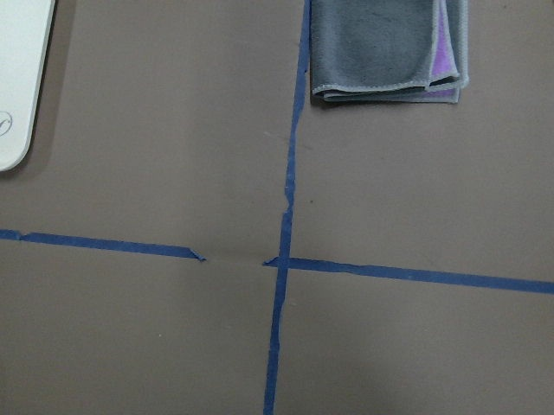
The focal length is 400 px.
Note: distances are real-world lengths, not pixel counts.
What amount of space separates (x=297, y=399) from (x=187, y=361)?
0.351ft

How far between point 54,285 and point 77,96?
0.191 meters

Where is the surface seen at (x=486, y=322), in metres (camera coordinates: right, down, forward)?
(0.179, 0.100, 0.344)

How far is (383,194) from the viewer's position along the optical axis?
1.183 feet

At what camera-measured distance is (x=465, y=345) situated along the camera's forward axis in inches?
13.57

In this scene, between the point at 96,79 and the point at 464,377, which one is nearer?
the point at 464,377

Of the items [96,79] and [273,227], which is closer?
[273,227]

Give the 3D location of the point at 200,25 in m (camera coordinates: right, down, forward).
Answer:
(-0.076, -0.177, 0.391)

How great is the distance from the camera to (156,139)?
390mm

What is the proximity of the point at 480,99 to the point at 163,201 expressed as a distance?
0.306 m

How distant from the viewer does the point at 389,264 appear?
0.356 metres

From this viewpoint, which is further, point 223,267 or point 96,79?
point 96,79

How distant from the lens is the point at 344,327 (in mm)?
358

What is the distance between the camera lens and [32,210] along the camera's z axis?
40.3cm

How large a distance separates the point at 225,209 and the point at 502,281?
253 millimetres

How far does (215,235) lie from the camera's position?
1.240 ft

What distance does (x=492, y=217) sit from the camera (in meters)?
0.348

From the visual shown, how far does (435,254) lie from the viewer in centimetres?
35.2

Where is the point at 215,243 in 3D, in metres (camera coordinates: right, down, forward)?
(-0.059, 0.035, 0.377)

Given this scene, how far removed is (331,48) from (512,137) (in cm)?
17.7

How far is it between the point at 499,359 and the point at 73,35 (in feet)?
1.661
